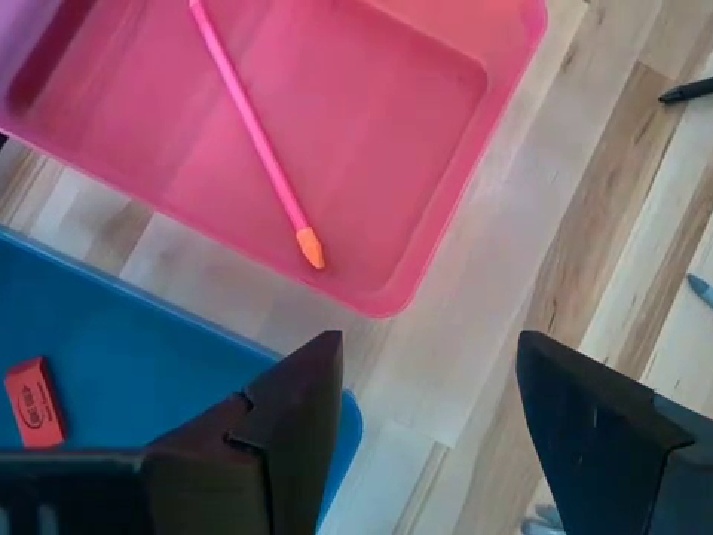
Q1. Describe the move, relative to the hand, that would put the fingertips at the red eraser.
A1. The hand-frame displacement from the fingertips to the red eraser is 212 mm left, 102 mm down and 126 mm forward.

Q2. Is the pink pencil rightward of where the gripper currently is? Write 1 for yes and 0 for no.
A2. 0

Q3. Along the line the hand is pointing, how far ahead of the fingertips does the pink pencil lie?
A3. The approach depth from the fingertips to the pink pencil is about 202 mm.

